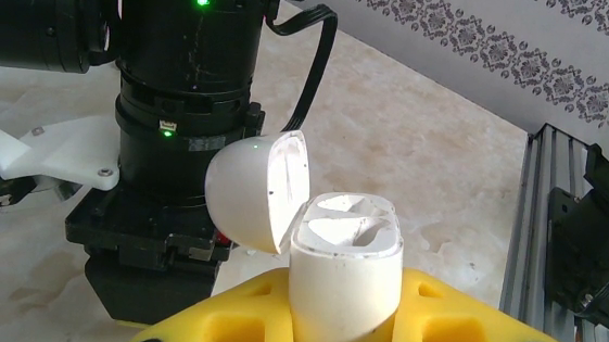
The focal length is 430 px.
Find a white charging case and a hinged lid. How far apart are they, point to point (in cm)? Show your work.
White charging case: at (345, 289), depth ≈ 6.7 cm
Hinged lid: at (255, 207), depth ≈ 7.1 cm
Offset across the image ≈ 1.9 cm
Depth offset = 7.1 - 6.7 = 0.4 cm
Total distance = sqrt(offset across the image^2 + depth offset^2) = sqrt(1.9^2 + 0.4^2) = 1.9 cm
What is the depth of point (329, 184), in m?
0.419
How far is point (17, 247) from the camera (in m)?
0.268
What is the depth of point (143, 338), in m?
0.063
